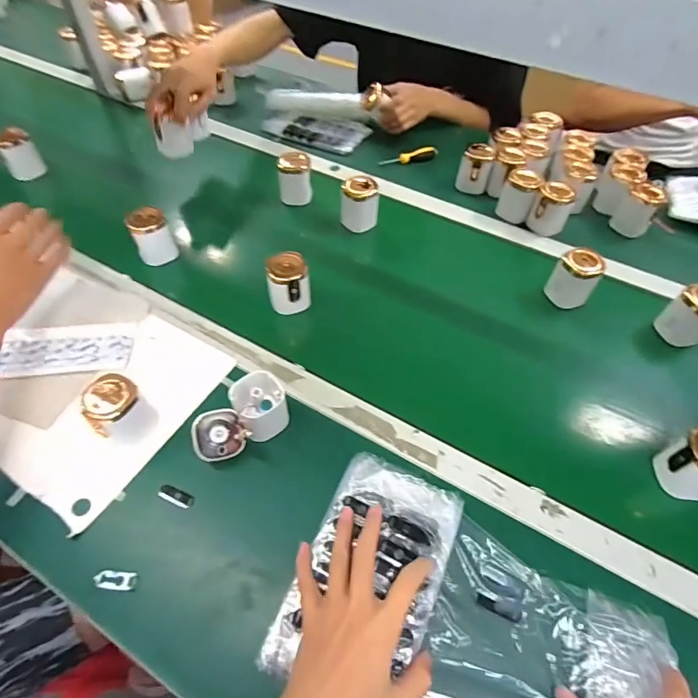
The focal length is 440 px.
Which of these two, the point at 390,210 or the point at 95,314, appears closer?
the point at 95,314

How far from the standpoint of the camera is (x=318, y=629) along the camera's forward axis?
14.15 inches

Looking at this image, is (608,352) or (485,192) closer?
(608,352)

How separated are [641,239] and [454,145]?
432mm

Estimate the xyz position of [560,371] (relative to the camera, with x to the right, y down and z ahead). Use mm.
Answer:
(322, 34, 672)

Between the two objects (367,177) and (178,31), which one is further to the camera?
(178,31)

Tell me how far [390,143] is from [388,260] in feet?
1.04

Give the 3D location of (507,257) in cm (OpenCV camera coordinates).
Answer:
(26.4, -15.1, 73.3)

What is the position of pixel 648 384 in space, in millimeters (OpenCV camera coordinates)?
(439, 52, 646)

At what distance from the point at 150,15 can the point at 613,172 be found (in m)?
1.10

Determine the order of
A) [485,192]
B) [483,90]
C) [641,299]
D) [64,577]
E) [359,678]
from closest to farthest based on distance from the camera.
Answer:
1. [359,678]
2. [64,577]
3. [641,299]
4. [485,192]
5. [483,90]

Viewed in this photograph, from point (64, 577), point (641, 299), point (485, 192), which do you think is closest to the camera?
point (64, 577)

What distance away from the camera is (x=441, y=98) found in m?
0.95

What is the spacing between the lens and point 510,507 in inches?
19.23

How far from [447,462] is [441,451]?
0.02 meters

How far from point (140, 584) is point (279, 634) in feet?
0.49

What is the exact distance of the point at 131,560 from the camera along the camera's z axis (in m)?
0.45

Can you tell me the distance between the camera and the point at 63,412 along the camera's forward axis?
550 millimetres

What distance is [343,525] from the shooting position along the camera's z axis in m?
0.43

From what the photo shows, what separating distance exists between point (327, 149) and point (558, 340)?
0.59m

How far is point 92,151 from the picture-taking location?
46.48 inches

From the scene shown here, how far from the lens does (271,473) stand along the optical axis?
1.659 ft

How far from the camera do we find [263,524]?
475mm
